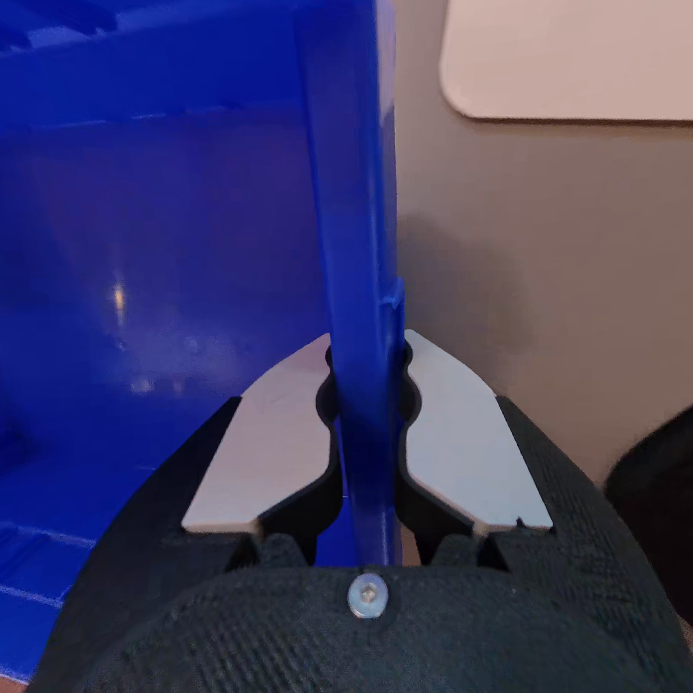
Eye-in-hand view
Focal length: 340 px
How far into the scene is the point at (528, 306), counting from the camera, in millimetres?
about 159 millimetres
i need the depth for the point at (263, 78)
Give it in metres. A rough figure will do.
about 0.11 metres
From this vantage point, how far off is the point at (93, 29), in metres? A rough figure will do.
about 0.09 metres
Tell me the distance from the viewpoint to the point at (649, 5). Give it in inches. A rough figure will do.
about 5 inches
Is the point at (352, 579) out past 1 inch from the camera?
yes
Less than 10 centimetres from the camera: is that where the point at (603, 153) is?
no
